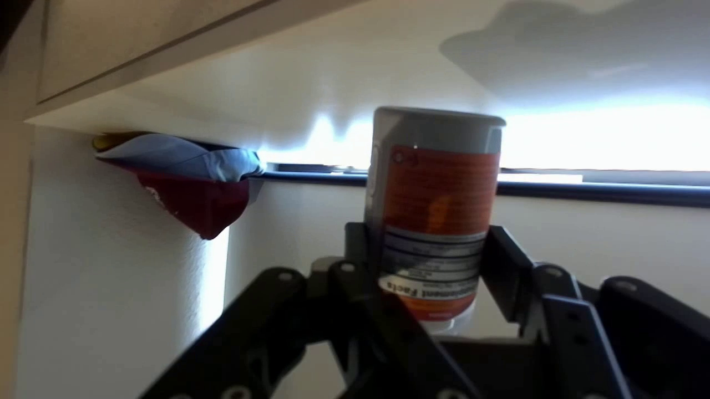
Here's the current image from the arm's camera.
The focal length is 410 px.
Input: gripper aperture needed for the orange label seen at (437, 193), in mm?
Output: Approx. 38 millimeters
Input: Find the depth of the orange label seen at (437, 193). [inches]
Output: Approx. 5.6 inches
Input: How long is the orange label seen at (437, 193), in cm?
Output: Approx. 6.2 centimeters
